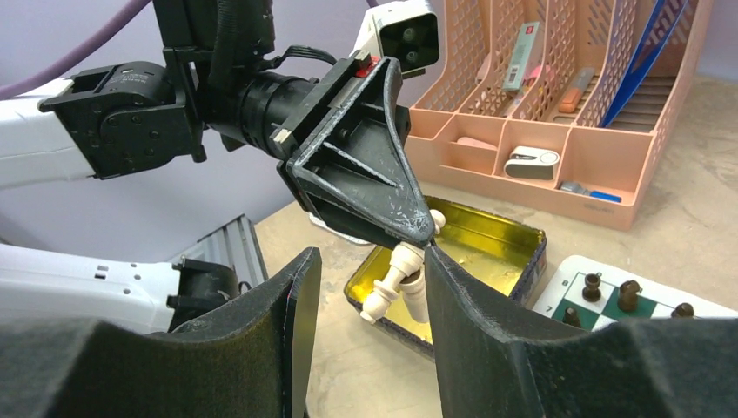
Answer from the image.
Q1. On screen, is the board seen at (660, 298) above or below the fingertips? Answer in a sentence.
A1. The board seen at (660, 298) appears below the fingertips in the 2D image.

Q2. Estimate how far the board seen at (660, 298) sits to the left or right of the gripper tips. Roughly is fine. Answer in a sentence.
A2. With respect to the gripper tips, the lateral displacement of the board seen at (660, 298) is 28 cm right.

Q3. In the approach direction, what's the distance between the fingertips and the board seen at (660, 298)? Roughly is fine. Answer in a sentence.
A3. The approach-axis offset between the TCP and the board seen at (660, 298) is 8 cm.

